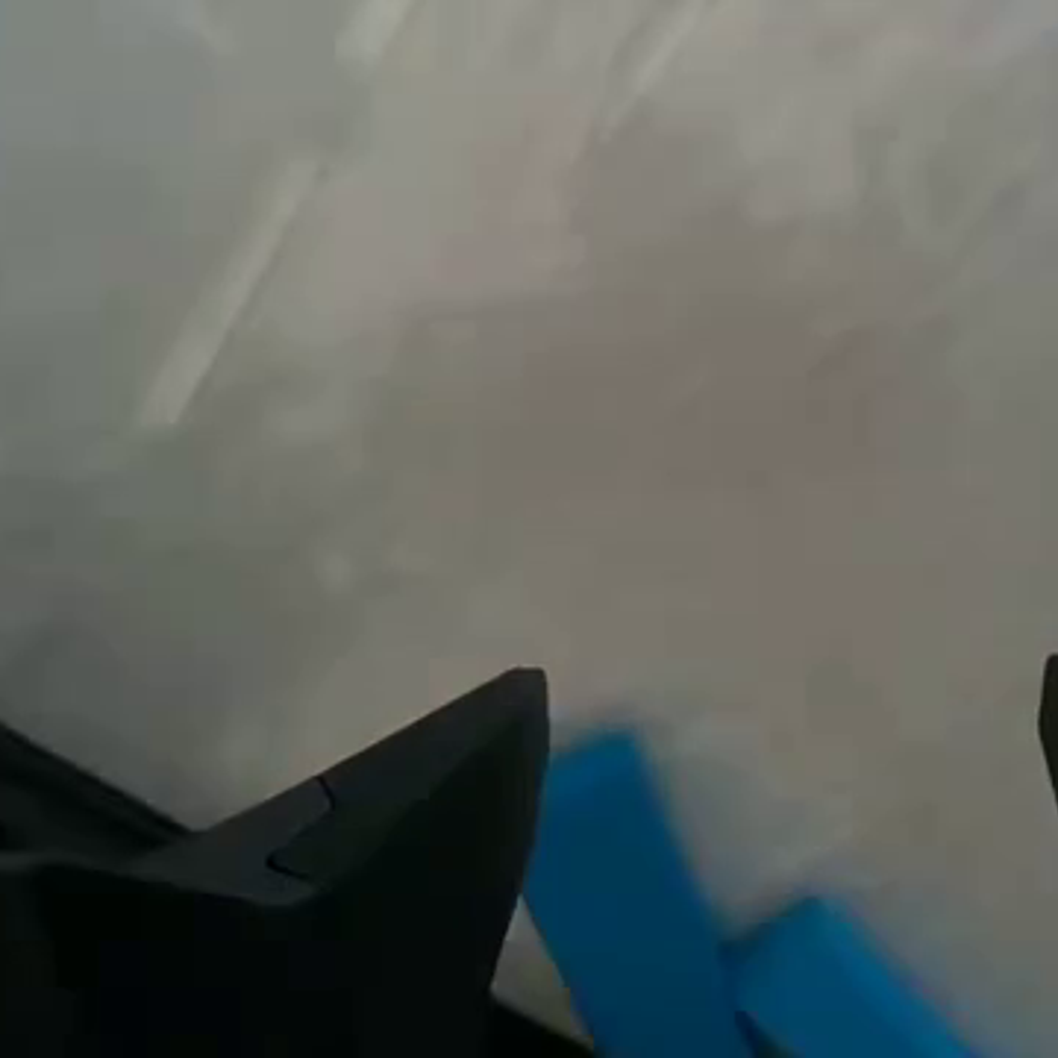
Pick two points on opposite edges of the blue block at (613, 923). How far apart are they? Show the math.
Physical size ~ 3.0 cm
Endpoints: (551, 951), (696, 886)
Size in the image = sqrt((696 - 551)**2 + (951 - 886)**2) = 159 px
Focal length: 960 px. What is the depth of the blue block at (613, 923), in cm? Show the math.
Distance = focal length * physical size / size in the image = 960 * 3.0 / 159 = 18.1 cm
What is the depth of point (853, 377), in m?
0.164
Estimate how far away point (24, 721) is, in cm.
18.0
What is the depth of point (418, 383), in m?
0.162
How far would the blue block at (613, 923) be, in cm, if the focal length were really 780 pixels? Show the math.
Distance = focal length * physical size / size in the image = 780 * 3.0 / 159 = 14.7 cm
